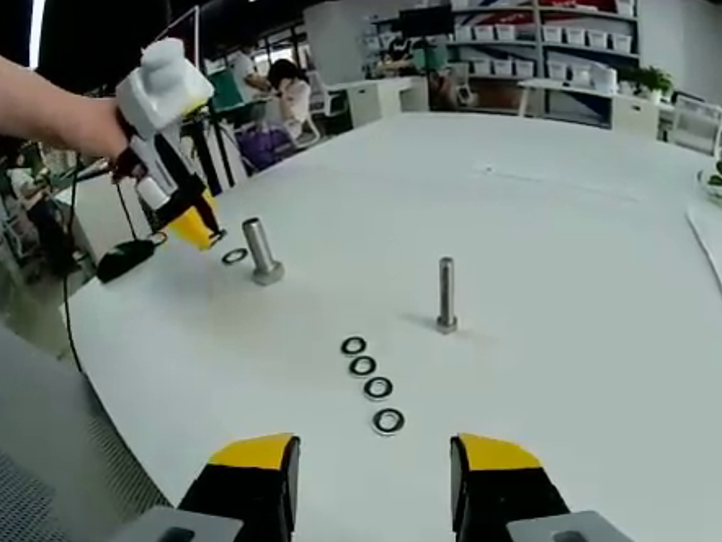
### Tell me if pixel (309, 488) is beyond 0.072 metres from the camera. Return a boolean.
True

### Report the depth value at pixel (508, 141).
0.683 metres

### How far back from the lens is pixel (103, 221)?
1.716 metres

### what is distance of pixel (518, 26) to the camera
3.543 metres

